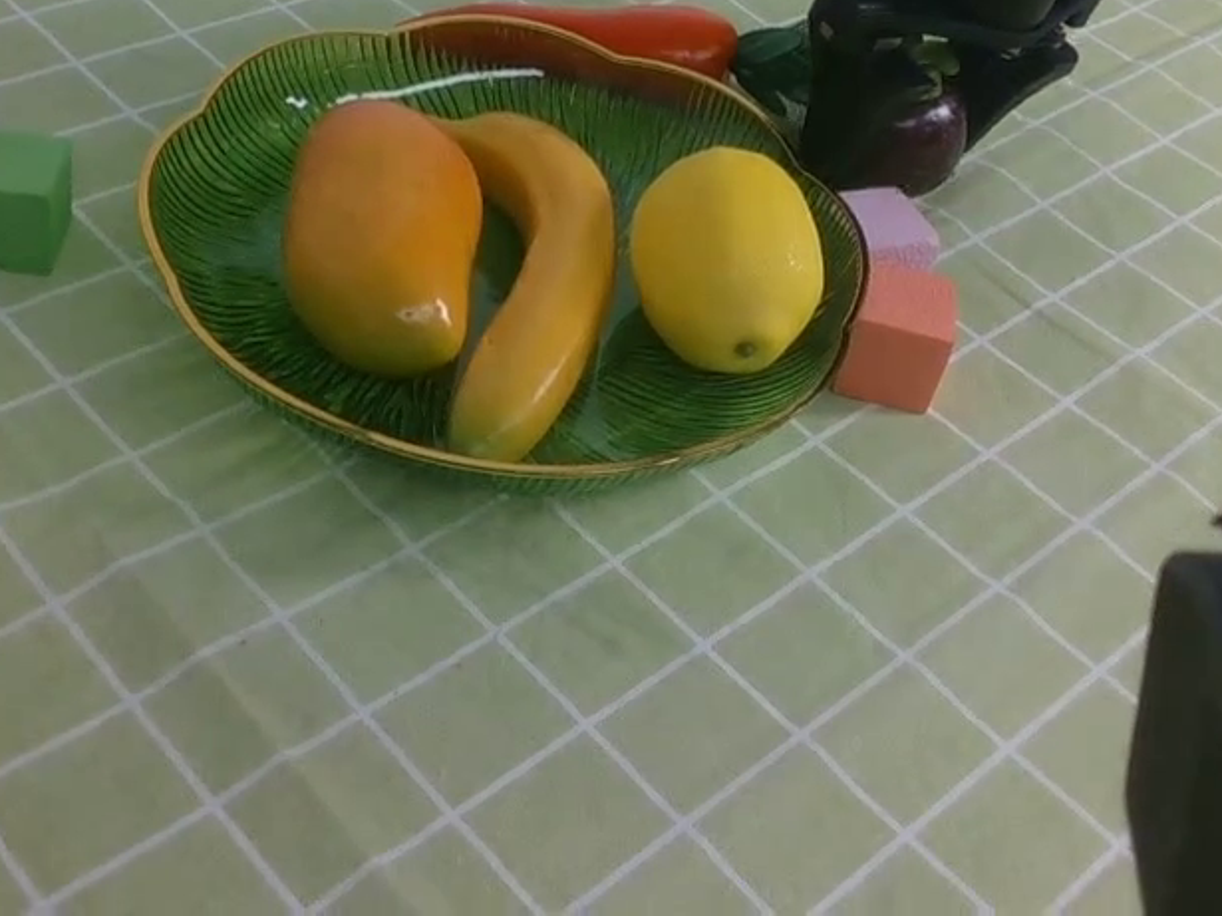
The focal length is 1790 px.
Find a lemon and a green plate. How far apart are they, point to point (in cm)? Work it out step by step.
Lemon: at (724, 227), depth ≈ 58.3 cm
Green plate: at (662, 416), depth ≈ 58.9 cm
Offset in the image plane ≈ 6.5 cm
Depth offset = 58.9 − 58.3 = 0.6 cm
Straight-line distance = √(offset in the image plane² + depth offset²) = √(6.5² + 0.6²) = 6.5 cm
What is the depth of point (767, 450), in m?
0.61
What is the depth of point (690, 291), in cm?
58.1
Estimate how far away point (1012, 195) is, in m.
0.75
